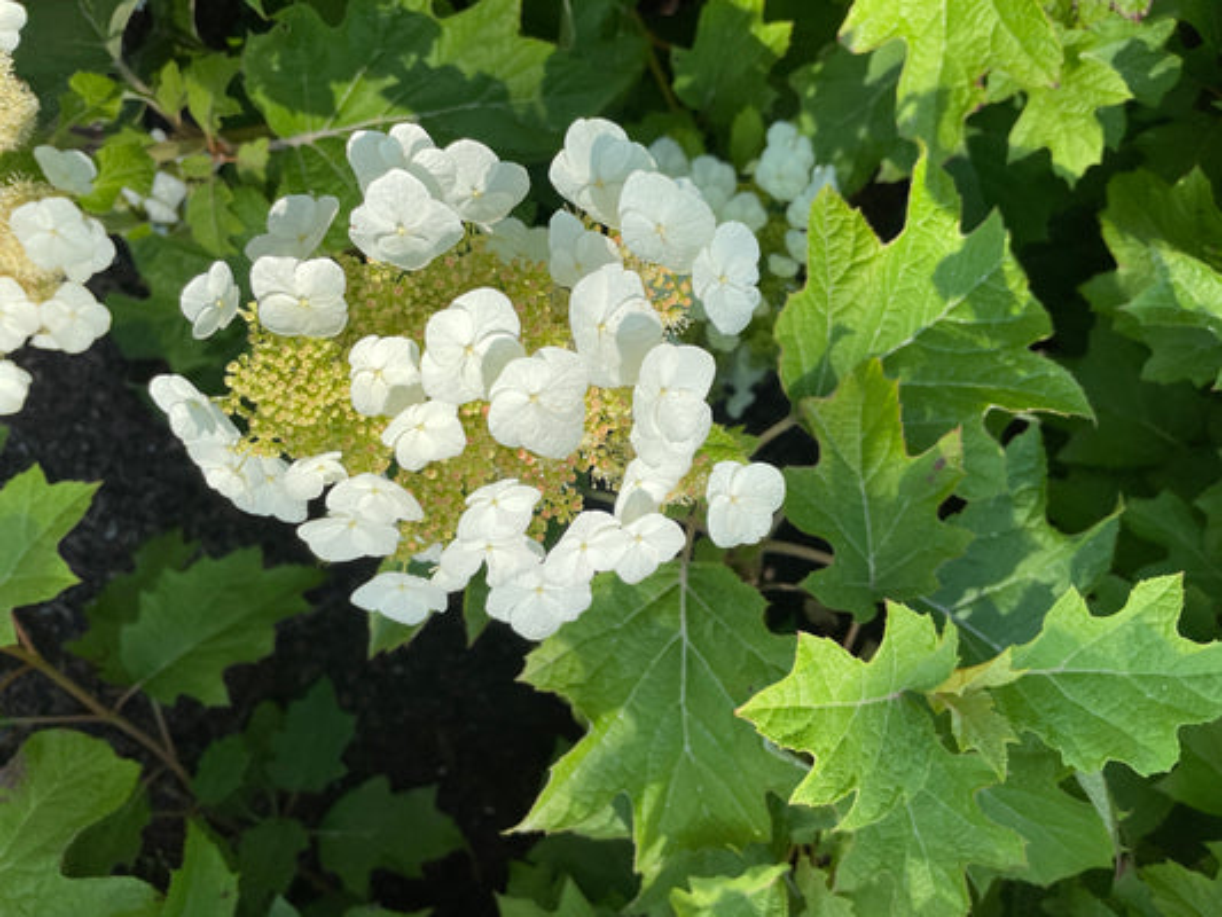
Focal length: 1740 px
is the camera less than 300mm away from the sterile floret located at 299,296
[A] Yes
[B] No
[B]

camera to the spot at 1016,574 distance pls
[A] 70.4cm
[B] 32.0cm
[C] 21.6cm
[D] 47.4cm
[A]

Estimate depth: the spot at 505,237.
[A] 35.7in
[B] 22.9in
[B]

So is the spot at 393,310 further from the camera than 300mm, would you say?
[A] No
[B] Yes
[B]

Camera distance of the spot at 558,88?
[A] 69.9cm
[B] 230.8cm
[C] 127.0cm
[A]

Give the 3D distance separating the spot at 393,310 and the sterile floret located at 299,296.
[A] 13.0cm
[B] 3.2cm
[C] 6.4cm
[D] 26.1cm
[B]

